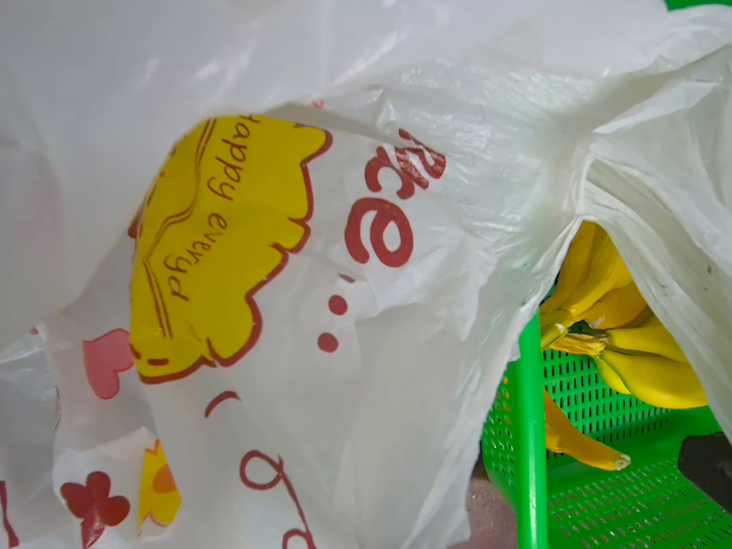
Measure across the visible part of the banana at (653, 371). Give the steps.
Actual size ≈ 2.8 cm
Endpoints: (646, 402), (657, 355)
Size in pixels = √((657 − 646)² + (402 − 355)²) = 48 px
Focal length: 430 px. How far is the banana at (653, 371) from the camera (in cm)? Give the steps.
Depth = focal length × actual size / size in pixels = 430 × 2.8 / 48 = 25.1 cm
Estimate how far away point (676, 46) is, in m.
0.122
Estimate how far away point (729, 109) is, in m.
0.127
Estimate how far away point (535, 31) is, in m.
0.118
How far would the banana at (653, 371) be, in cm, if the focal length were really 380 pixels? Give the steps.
Depth = focal length × actual size / size in pixels = 380 × 2.8 / 48 = 22.2 cm
